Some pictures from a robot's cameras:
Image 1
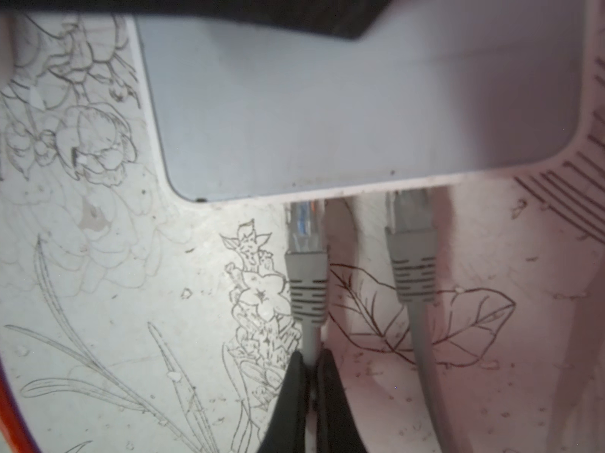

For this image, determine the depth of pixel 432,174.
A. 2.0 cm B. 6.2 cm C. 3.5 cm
B
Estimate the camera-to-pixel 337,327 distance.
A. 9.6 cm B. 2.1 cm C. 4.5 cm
A
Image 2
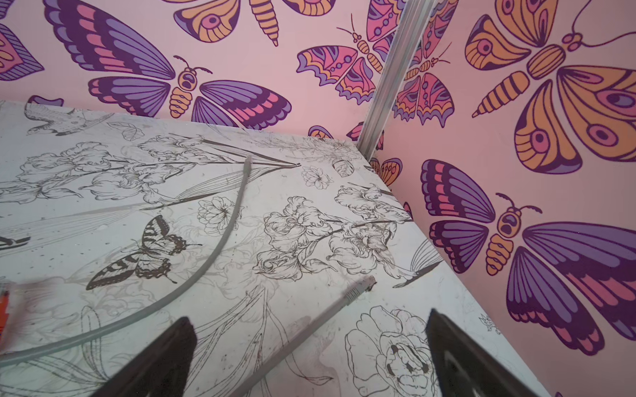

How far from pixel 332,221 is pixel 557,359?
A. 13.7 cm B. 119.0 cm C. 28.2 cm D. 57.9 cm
C
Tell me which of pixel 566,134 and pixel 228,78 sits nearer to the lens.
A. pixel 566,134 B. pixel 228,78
A
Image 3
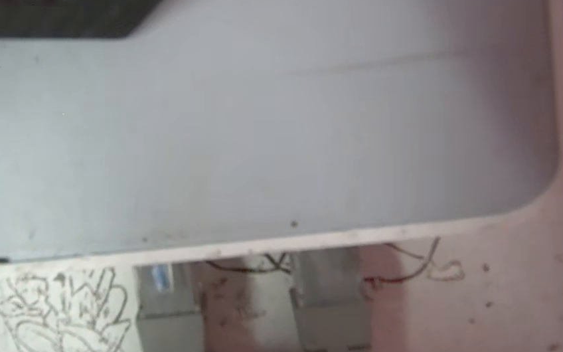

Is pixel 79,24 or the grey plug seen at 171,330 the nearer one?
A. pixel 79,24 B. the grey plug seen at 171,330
A
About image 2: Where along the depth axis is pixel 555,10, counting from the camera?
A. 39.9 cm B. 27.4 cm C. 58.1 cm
B
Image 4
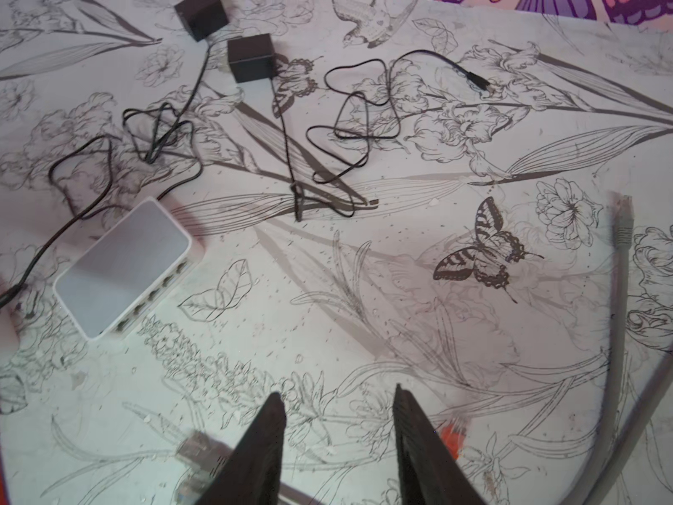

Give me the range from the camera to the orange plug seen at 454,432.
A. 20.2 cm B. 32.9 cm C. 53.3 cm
A
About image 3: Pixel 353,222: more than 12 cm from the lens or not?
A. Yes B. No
B
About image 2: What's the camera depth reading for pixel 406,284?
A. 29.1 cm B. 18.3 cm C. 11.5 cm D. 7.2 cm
A
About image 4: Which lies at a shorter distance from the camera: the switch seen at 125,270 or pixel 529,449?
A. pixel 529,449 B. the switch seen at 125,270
A
